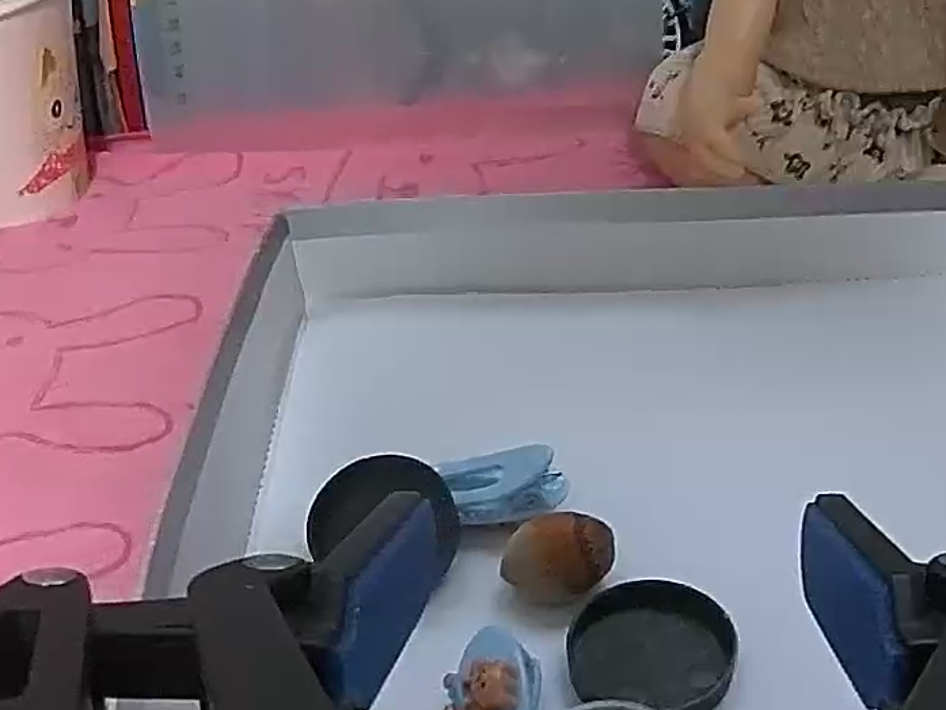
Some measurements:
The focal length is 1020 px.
Perspective aside, which is smaller, the brown acorn-like nut or the round black plastic cap near (652,646)?
The brown acorn-like nut
What horizontal direction, left or right, takes the light blue plastic clip to the round black plastic cap near (652,646) in this picture?
Right
When the shallow white cardboard box lid is moved to the light blue plastic clip, does it go right or left in the photo?
Left
Would carrying the brown acorn-like nut to the shallow white cardboard box lid move it farther from the camera or closer to the camera?
Farther
To get to the light blue plastic clip, what vertical direction in the photo does the shallow white cardboard box lid need to move in?
Down
Down or up in the picture: which way must the light blue plastic clip go to end up at the round black plastic cap near (652,646)?
Down
What depth direction, closer to the camera or farther from it, takes the shallow white cardboard box lid to the round black plastic cap near (652,646)?
Closer
